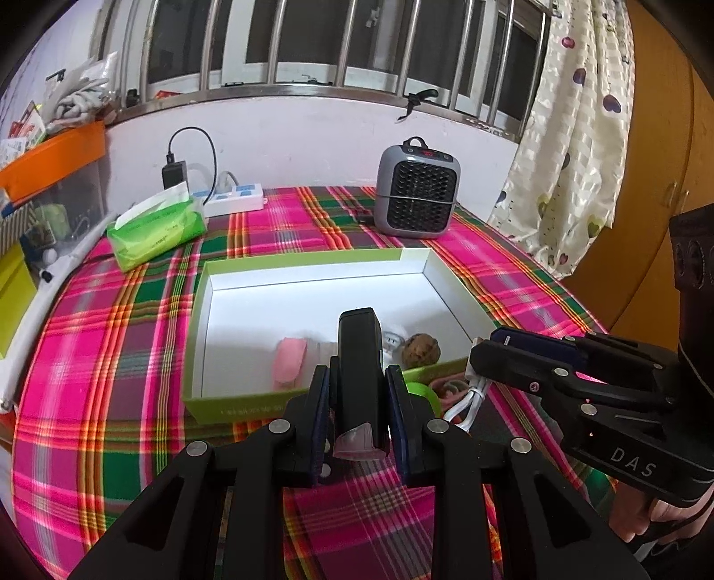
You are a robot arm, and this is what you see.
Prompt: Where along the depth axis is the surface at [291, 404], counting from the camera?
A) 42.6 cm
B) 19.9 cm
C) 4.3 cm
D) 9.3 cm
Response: D

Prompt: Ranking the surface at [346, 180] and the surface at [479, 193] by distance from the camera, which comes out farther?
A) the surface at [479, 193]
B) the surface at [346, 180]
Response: A

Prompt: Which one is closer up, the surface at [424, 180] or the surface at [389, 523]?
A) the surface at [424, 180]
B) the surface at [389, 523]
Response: B

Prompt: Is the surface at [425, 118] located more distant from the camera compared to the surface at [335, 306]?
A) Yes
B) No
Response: A

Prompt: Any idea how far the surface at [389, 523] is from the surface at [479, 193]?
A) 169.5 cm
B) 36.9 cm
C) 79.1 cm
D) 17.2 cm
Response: C

